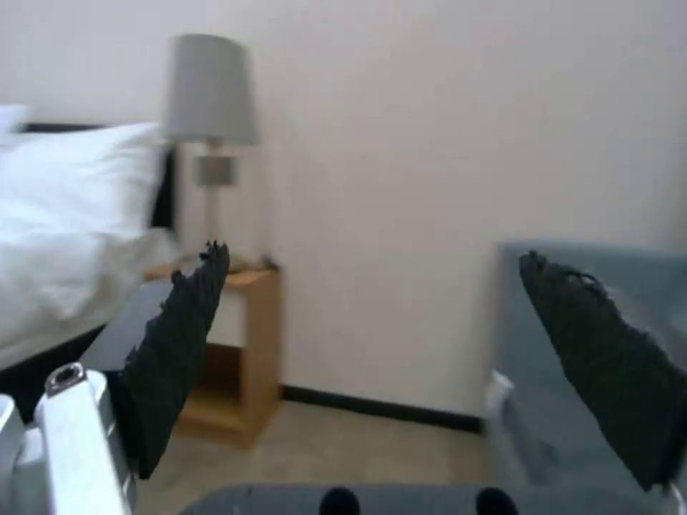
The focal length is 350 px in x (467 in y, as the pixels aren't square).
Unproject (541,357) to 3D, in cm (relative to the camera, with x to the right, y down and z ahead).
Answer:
(62.3, 23.3, 108.8)

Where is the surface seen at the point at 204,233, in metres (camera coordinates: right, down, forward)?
(-0.602, -0.084, 1.504)

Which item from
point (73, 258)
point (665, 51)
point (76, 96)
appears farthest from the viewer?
point (76, 96)

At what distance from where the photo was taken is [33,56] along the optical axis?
159.3cm

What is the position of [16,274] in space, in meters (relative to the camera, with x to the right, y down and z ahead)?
(-0.787, 0.027, 0.836)

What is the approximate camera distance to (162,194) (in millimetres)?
1447

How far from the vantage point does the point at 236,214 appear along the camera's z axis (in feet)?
4.839

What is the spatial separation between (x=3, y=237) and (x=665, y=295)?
1767mm

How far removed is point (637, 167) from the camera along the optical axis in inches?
45.36

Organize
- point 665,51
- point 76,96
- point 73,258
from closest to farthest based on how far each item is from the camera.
point 73,258
point 665,51
point 76,96

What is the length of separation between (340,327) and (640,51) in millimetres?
1241

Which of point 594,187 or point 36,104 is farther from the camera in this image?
point 36,104

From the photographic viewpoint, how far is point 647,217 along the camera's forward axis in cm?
115.9

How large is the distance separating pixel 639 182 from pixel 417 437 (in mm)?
1005

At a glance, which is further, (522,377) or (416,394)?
(416,394)

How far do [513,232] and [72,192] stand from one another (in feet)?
5.145

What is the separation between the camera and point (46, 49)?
1577 millimetres

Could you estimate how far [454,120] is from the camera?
49.73 inches

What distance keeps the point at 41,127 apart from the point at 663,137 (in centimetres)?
250.5

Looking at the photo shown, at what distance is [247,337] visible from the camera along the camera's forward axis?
116.0 cm

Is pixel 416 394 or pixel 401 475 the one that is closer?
pixel 401 475

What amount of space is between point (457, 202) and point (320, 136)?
0.561 metres

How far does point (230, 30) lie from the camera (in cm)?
139.9
